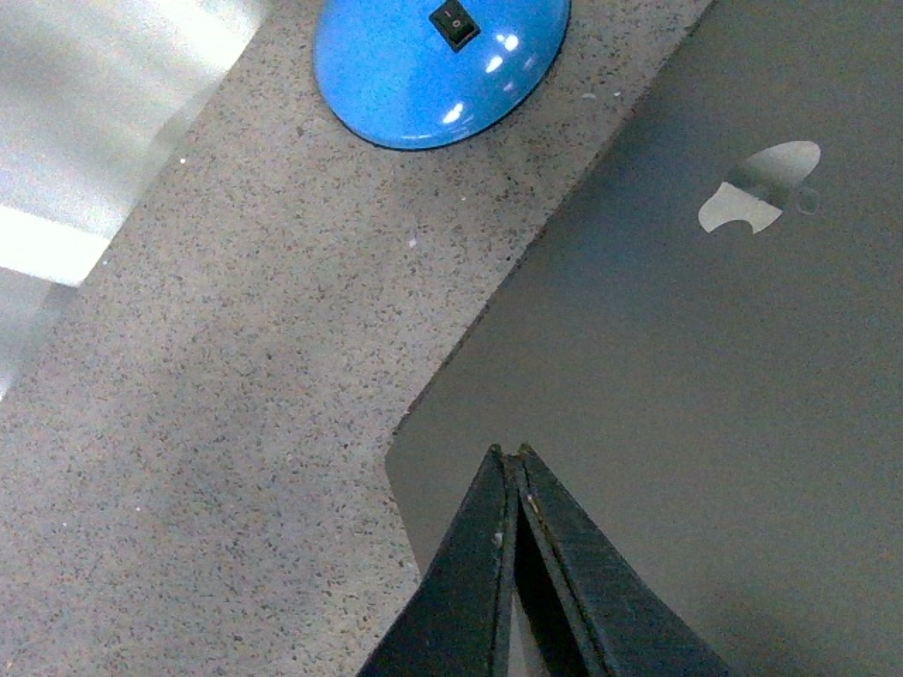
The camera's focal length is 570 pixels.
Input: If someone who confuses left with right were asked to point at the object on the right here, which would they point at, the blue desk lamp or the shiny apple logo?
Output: the blue desk lamp
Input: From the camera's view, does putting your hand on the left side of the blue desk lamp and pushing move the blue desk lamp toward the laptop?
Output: yes
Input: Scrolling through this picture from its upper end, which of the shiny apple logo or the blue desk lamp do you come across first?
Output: the blue desk lamp
